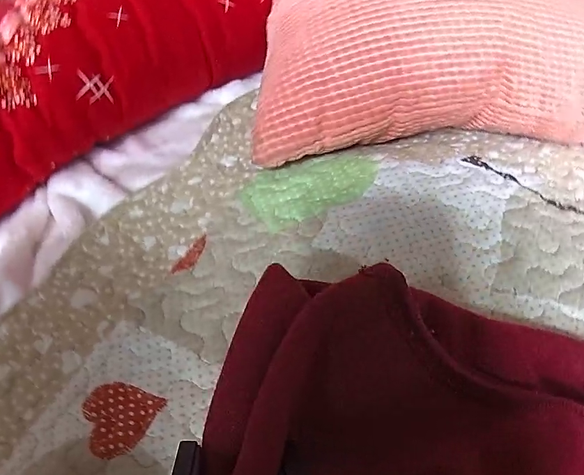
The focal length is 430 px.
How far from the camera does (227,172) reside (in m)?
0.32

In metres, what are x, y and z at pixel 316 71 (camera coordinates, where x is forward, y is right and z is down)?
(0.271, 0.019, -0.111)

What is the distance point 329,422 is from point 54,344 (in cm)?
17.4

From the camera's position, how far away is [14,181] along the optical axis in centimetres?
33.7

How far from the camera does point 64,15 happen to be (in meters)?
0.34

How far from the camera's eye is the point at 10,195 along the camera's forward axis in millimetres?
342

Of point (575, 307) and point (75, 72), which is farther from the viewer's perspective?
point (75, 72)

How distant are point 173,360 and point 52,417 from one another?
74mm

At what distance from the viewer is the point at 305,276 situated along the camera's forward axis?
23.5 cm

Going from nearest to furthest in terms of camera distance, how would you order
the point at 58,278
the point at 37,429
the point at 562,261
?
1. the point at 37,429
2. the point at 562,261
3. the point at 58,278

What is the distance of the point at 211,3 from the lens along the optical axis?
1.360 feet

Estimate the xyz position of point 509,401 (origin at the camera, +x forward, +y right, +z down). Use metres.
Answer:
(0.148, 0.090, 0.059)

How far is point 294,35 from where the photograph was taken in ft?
0.94

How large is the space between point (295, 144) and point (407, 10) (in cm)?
12.4

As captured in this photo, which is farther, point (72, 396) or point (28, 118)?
point (28, 118)

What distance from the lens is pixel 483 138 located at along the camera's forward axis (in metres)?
0.31

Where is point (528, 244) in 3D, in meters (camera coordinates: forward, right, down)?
(0.226, 0.138, -0.004)

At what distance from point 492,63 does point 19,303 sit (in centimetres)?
35.3

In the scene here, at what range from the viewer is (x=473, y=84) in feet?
0.86

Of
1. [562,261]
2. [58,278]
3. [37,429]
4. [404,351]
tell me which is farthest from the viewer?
[58,278]

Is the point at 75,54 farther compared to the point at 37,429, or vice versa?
the point at 75,54

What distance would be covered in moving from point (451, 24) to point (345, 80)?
84mm

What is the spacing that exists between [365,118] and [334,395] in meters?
0.19
